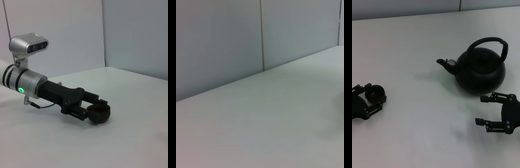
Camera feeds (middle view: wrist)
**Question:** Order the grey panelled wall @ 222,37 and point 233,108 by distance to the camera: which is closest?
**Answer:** point 233,108

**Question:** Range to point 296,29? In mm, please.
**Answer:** 669 millimeters

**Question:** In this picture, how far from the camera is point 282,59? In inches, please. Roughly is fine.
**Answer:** 26 inches

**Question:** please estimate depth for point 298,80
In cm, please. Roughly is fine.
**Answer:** 51 centimeters

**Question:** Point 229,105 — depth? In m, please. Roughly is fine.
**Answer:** 0.41 meters

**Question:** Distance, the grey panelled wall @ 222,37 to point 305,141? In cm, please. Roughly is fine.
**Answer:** 30 centimeters

